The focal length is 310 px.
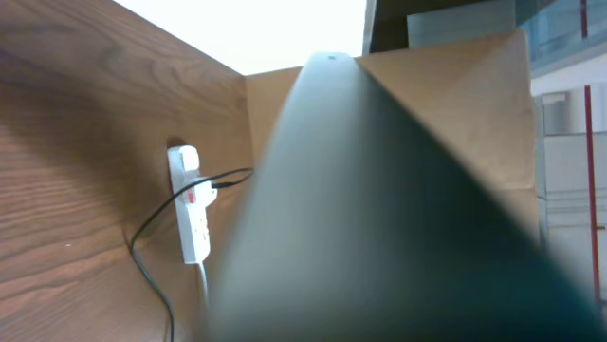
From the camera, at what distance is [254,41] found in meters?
0.69

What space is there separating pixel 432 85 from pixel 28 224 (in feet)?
2.79

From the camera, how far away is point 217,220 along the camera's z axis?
2.243 ft

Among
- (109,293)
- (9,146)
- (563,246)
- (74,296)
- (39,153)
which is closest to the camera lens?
(9,146)

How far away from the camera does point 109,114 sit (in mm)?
405

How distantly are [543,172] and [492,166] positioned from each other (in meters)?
2.37

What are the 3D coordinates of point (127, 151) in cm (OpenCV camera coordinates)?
(-25.2, -2.8, 43.1)

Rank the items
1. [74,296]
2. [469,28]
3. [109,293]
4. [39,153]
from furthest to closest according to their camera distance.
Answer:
[469,28] > [109,293] > [74,296] > [39,153]

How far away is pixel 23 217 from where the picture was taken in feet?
0.94

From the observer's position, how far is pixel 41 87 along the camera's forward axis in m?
0.32

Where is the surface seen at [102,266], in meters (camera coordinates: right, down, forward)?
(-0.248, 0.116, 0.372)

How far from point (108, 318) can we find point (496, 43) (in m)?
0.98

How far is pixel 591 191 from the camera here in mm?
2486

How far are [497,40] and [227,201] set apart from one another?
794 mm

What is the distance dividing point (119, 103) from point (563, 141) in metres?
3.22

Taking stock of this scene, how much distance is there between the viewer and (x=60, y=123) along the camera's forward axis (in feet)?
1.09

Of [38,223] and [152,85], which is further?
[152,85]

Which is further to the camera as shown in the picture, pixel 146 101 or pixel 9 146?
pixel 146 101

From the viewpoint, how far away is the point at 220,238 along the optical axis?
68.9 centimetres

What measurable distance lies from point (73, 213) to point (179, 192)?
0.17 meters

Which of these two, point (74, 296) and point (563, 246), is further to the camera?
point (563, 246)

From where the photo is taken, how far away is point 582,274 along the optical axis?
259.4cm

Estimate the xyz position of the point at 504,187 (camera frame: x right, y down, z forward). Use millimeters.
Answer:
(523, 43, 809)
